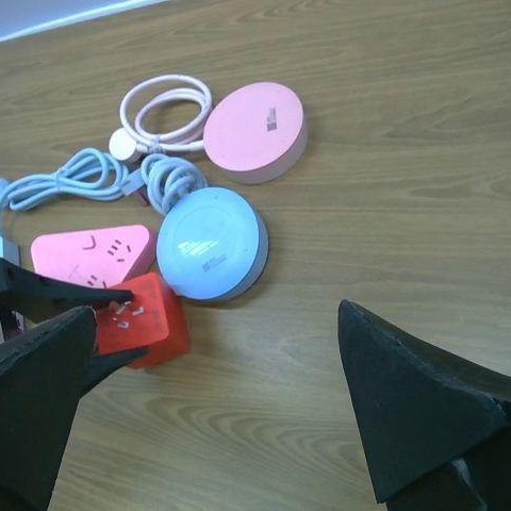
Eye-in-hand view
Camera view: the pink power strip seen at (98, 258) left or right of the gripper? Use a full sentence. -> The pink power strip seen at (98, 258) is positioned to the gripper's left.
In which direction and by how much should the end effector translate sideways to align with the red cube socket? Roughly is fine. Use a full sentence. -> Measured left/right from the fingertips, the red cube socket sits 57 mm to the left.
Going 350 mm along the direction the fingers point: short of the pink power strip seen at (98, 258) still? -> No
